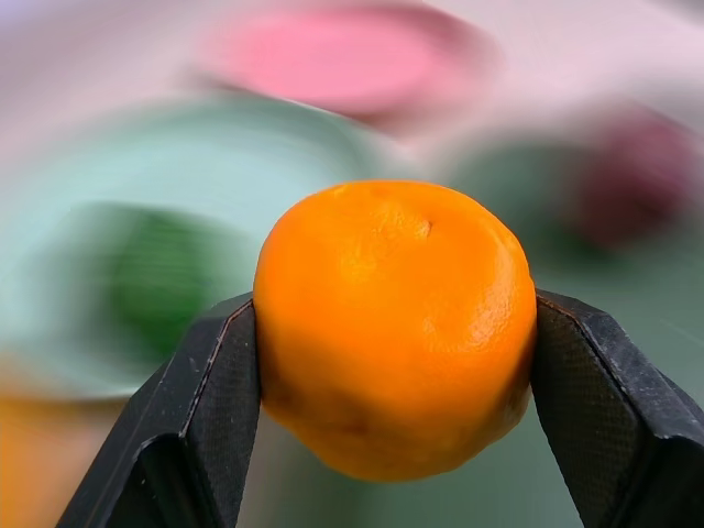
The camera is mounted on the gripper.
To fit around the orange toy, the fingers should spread 2.2 inches.
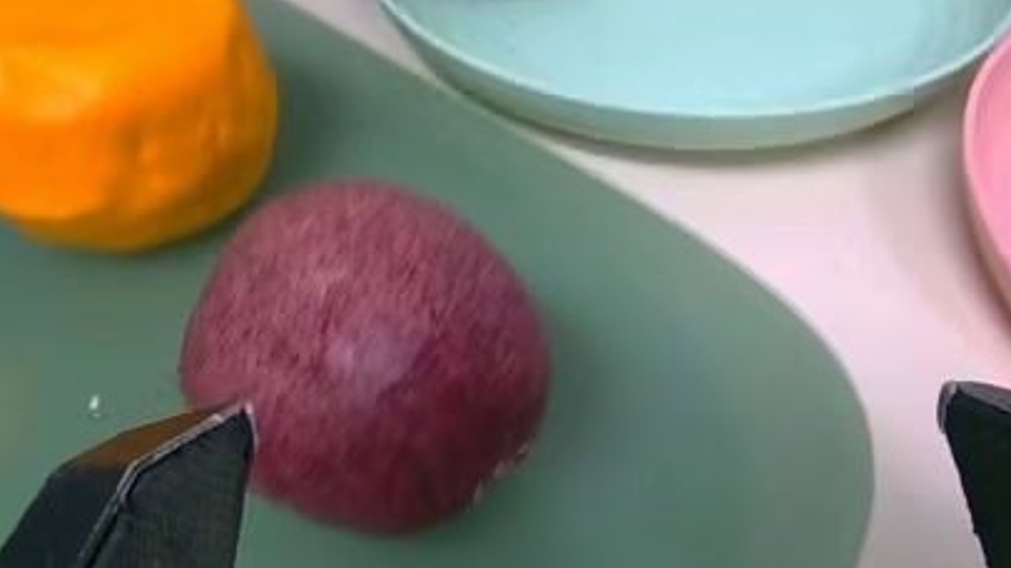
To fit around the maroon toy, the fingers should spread 2.3 inches.
